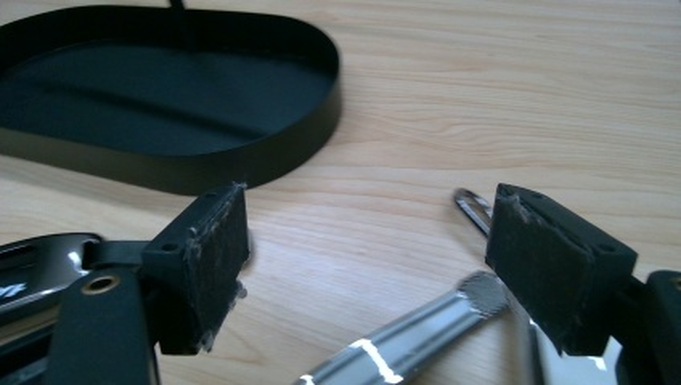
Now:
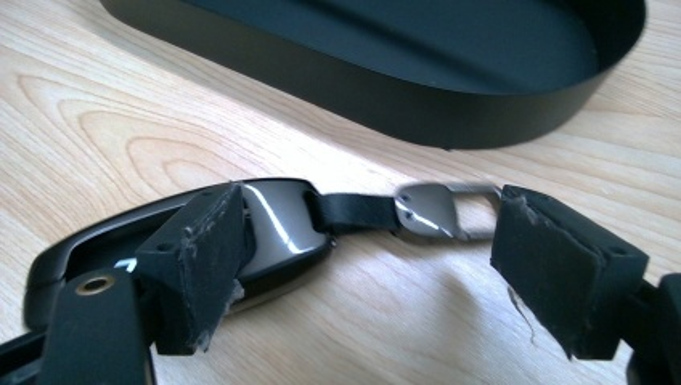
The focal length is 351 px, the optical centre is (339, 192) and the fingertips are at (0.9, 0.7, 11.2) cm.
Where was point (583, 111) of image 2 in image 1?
[328, 146]
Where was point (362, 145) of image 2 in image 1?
[154, 205]
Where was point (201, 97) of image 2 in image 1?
[32, 194]
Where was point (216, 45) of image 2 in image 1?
[50, 155]
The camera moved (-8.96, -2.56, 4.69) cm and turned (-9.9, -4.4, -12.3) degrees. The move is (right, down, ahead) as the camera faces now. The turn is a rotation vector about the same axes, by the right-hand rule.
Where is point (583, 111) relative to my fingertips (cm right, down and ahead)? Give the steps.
Match in image 1: (328, 146)
Lens distortion: small
Without the rotation = (328, 146) rotated by (9.9, 4.4, 12.3) degrees = (372, 84)
Disparity in x = 372 - 583 = -211 px
Pixels from centre = 372 - 339 = 33 px
Depth = (focal length * move right - pixels from centre * move ahead) / disparity = (351 * (-8.96) - 33 * 4.69) / (-211) = (-3144.96 - 154.77) / (-211) = -3299.73 / (-211) = 15.6 cm
Right of the camera: about 11.0 cm
Down from the camera: about -3.6 cm
From the fingertips = (right, down, depth) - fingertips = (11.0, -3.6, 15.6) - (0.9, 0.7, 11.2) = (10.1, -4.3, 4.4) cm
If I closed now, would that point be between the fingertips? no
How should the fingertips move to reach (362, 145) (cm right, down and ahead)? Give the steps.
Match in image 1: (154, 205)
Lens distortion: small
Without the rotation = (154, 205) rotated by (9.9, 4.4, 12.3) degrees = (192, 109)
Disparity in x = 192 - 362 = -170 px
Pixels from centre = 192 - 339 = -147 px
Depth = (focal length * move right - pixels from centre * move ahead) / disparity = (351 * (-8.96) - (-147) * 4.69) / (-170) = (-3144.96 - (-689.43)) / (-170) = -2455.53 / (-170) = 14.4 cm
Right of the camera = (x - centre x) * depth / focal length = (362 - 339) * 14.4 / 351 = 0.9 cm
Down from the camera = (y - centre y) * depth / focal length = (145 - 192) * 14.4 / 351 = -1.9 cm
From the fingertips = (right, down, depth) - fingertips = (0.9, -1.9, 14.4) - (0.9, 0.7, 11.2) = (0.0, -2.6, 3.2) cm
If I closed now, would that point be between the fingertips? no
